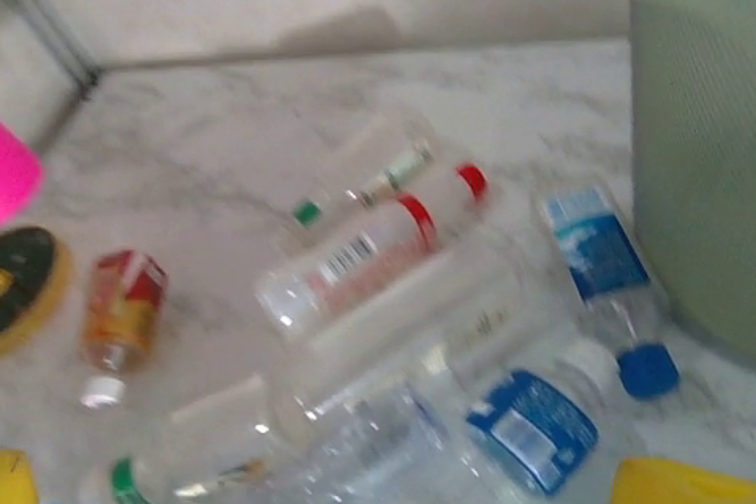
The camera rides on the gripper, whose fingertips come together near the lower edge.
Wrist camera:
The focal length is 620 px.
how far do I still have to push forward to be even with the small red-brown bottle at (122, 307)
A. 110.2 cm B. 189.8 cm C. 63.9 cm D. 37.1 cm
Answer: D
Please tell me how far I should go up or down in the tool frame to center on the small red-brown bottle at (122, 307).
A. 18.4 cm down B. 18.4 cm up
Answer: A
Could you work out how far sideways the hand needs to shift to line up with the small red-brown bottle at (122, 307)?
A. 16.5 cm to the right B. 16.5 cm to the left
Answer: B
